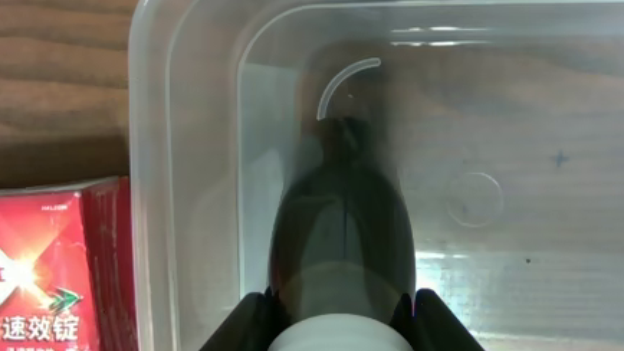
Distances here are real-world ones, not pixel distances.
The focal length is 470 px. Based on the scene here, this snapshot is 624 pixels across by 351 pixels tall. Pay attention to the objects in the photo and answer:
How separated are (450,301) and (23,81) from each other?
0.623 ft

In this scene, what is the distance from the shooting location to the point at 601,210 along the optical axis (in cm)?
16.5

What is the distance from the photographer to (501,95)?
0.537 ft

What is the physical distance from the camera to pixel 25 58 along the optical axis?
0.612 ft

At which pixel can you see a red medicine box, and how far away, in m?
[16, 301], 0.166 m

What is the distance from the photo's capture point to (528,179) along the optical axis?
0.17m

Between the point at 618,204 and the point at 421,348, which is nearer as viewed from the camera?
the point at 421,348

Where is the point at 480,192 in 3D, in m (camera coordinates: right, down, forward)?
(0.062, 0.006, 0.170)

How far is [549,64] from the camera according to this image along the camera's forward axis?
159 mm

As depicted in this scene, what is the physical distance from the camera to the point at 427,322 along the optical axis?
7.8cm

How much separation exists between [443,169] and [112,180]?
12.4cm

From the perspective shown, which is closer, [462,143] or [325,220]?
[325,220]

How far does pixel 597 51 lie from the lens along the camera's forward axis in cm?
15.6

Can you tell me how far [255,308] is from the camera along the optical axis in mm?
86

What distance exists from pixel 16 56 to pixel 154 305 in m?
0.11

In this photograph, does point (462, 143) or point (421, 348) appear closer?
point (421, 348)

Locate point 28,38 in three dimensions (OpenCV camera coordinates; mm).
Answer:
(-112, -54, 185)

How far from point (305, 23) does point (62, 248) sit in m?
0.11
